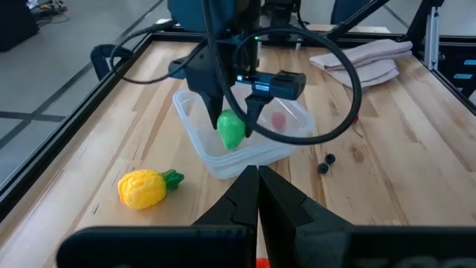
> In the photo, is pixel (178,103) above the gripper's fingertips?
Yes
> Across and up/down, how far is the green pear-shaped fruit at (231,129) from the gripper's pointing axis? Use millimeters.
Left: 22mm; down: 45mm
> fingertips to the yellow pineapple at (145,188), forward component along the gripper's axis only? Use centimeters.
15.4cm
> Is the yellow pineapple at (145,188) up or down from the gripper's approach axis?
Down
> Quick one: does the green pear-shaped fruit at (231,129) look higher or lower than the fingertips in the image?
Higher
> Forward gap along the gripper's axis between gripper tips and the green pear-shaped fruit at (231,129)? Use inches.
8.1in
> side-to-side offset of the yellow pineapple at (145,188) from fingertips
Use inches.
Left: 4.9in
